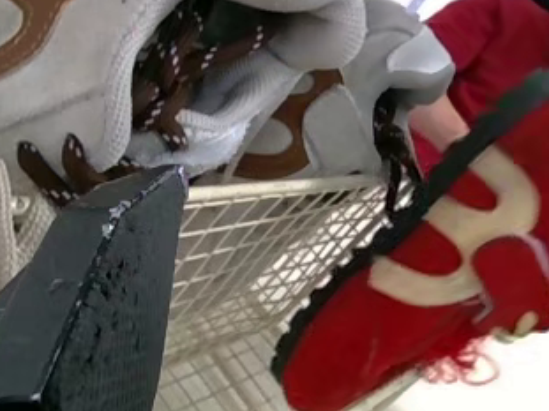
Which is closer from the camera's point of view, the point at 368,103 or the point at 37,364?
the point at 37,364

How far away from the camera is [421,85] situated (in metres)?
0.248

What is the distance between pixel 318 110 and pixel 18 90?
121 mm

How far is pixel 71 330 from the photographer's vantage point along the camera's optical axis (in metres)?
0.065

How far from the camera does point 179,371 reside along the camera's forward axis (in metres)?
0.328

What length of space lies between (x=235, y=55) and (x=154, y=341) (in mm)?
80

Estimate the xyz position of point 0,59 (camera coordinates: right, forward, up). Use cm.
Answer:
(-5.5, 14.1, 3.0)

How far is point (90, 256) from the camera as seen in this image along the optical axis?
72mm

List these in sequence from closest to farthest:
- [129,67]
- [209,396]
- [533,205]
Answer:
[129,67]
[533,205]
[209,396]

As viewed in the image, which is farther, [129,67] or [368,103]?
[368,103]

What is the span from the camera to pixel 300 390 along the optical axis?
0.246 metres

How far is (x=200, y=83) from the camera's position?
0.498 feet

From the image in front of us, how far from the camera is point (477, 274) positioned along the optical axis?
0.212 meters

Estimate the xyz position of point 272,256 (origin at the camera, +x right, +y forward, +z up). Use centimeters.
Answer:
(0.0, 29.6, -2.1)

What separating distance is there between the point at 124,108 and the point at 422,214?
117 mm

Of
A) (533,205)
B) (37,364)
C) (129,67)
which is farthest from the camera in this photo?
(533,205)

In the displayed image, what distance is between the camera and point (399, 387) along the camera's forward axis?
0.798ft

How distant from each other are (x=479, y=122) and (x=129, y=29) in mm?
132

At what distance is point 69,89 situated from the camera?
0.436 feet

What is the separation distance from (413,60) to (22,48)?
0.479 feet

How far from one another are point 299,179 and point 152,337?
164 mm

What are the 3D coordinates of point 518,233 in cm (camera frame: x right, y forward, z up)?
(7.4, 20.8, -0.8)

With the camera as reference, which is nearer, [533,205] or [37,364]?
[37,364]
